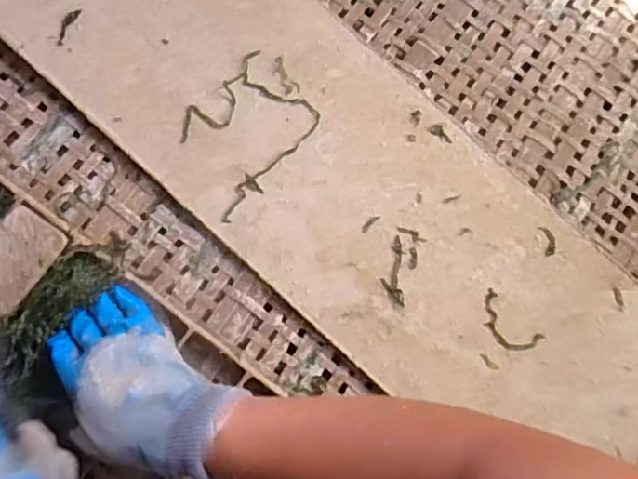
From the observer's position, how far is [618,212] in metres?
0.589

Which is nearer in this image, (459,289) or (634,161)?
(459,289)

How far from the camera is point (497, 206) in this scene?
552 millimetres

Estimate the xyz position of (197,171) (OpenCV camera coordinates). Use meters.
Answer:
(-0.110, -0.062, 0.504)

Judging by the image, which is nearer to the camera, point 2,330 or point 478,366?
point 2,330

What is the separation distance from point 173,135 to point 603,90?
44.1cm

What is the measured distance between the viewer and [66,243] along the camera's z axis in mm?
460

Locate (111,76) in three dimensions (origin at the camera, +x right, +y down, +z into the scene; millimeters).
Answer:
(-190, -148, 499)

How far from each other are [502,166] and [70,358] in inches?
16.35

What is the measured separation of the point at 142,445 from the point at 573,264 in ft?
1.339

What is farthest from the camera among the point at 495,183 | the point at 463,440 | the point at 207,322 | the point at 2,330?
the point at 495,183

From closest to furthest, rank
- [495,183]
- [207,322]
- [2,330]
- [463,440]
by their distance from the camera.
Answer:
[463,440] → [2,330] → [207,322] → [495,183]

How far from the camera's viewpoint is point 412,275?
52.9 centimetres

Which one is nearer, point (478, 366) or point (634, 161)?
point (478, 366)

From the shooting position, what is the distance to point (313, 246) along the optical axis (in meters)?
0.517

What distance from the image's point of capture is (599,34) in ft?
1.990

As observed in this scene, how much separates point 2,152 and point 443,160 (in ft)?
1.319

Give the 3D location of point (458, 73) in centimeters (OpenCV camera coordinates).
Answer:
(14.2, -17.2, 58.4)

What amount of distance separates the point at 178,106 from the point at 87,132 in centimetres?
8.4

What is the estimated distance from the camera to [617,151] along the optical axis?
0.599m

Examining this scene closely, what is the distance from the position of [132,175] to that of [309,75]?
0.620 ft

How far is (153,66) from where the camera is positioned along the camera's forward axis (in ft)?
1.669

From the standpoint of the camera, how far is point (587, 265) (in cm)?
56.0
